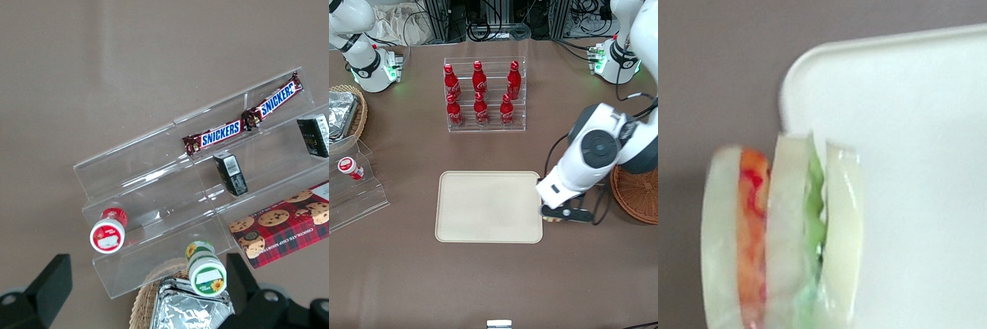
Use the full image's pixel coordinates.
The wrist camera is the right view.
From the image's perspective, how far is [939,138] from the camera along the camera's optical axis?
0.36m

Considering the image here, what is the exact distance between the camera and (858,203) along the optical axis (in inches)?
6.96

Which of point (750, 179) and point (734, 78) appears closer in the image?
point (750, 179)

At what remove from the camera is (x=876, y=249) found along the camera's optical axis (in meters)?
0.37

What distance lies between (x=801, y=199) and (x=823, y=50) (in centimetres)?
20.9

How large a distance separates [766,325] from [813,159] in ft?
0.21

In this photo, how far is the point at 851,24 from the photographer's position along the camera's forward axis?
13.95 inches

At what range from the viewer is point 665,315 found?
374 mm

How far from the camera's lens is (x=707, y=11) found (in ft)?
1.15

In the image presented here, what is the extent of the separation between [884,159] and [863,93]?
0.160 ft

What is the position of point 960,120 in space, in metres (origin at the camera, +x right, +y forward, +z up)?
(0.099, 0.363, 0.031)

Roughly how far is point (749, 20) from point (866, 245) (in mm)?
177

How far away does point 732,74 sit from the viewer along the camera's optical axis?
35.6cm

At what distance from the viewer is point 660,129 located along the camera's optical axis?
35.9 cm

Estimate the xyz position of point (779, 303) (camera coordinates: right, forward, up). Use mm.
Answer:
(-12, 146, -40)

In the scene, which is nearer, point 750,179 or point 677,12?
point 750,179

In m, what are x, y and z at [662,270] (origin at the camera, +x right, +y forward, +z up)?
(-0.114, 0.371, -0.077)

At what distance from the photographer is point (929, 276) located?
37.6 centimetres

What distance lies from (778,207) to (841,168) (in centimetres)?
3.4

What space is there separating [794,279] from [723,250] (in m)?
0.02
